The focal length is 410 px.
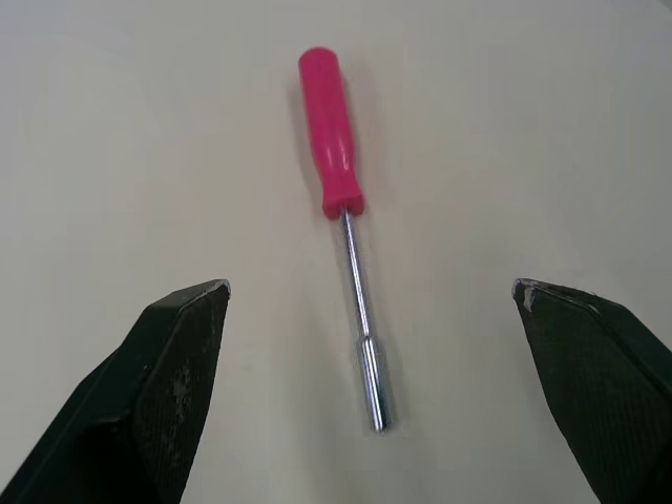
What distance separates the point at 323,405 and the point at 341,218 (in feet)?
0.248

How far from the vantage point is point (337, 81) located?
0.190 metres

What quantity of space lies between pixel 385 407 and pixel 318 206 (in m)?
0.088

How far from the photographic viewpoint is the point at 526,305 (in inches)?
3.75

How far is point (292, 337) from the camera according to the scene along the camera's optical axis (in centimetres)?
16.2

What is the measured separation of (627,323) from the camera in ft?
0.228

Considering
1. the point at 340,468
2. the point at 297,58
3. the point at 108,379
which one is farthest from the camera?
the point at 297,58

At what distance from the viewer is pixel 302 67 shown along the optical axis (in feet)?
0.638

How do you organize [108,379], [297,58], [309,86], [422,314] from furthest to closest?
[297,58], [309,86], [422,314], [108,379]

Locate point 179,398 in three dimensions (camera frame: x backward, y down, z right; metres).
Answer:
(-0.068, 0.024, -0.027)

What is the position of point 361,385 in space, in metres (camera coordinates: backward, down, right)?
(-0.155, 0.049, 0.008)

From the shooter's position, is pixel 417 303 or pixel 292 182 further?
pixel 292 182

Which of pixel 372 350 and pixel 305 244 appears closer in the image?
pixel 372 350

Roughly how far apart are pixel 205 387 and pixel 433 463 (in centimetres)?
9.4

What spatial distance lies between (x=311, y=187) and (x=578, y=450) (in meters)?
0.143

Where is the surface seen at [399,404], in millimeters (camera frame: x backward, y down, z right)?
(-152, 55, 22)

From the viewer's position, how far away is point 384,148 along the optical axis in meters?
0.193

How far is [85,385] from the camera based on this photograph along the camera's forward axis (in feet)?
0.195

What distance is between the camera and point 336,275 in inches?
6.76

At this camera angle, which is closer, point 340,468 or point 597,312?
point 597,312

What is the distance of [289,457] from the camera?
0.470 ft

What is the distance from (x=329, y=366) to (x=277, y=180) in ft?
0.289
